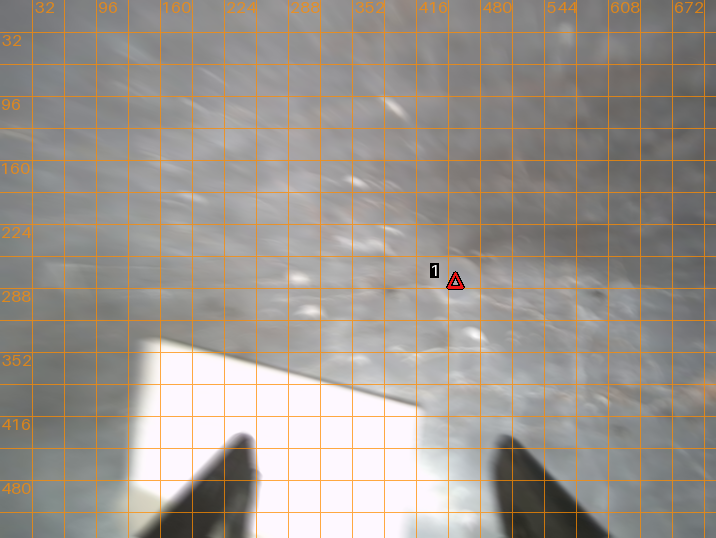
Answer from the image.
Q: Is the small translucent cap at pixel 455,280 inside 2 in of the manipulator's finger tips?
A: No.
